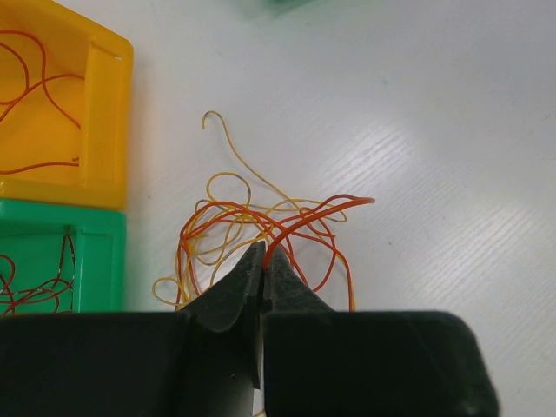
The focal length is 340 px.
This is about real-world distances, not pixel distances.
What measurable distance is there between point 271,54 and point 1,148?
8.41 inches

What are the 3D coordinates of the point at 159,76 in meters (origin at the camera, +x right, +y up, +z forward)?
(-0.094, 0.106, 0.261)

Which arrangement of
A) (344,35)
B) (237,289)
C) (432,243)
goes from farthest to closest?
1. (344,35)
2. (432,243)
3. (237,289)

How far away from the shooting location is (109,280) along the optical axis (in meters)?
0.206

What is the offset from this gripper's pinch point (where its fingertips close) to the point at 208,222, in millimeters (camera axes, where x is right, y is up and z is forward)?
(-46, 9, 94)

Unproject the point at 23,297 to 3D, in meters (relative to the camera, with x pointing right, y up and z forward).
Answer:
(-0.166, -0.054, 0.217)

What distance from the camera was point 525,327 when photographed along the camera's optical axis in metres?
0.237

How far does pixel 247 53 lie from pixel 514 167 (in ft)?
0.729

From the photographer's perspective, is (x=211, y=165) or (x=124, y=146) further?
(x=211, y=165)

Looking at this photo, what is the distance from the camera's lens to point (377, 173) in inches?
9.92

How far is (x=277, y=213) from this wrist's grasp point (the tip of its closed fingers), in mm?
99

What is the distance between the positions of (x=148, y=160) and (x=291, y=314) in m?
0.244

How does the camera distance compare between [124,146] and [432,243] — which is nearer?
[124,146]

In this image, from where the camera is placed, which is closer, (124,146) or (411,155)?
(124,146)

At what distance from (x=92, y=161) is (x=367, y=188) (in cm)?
18.5

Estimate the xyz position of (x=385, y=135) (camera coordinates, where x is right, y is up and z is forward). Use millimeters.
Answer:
(79, 58, 256)

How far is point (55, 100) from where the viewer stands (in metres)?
0.253

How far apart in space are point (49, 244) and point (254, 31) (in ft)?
0.720

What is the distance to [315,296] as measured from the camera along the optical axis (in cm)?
8.8

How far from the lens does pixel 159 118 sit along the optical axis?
0.257 m

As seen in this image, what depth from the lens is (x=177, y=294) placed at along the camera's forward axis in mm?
238

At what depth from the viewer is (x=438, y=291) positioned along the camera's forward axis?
0.789 ft

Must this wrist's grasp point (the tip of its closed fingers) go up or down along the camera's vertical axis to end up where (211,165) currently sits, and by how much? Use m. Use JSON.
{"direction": "up", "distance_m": 0.052}

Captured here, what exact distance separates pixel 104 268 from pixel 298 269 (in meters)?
0.125

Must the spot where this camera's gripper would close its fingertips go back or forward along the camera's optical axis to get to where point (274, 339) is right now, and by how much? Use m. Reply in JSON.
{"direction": "back", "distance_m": 0.117}

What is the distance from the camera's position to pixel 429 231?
0.808 feet

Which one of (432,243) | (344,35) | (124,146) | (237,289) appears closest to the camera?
(237,289)
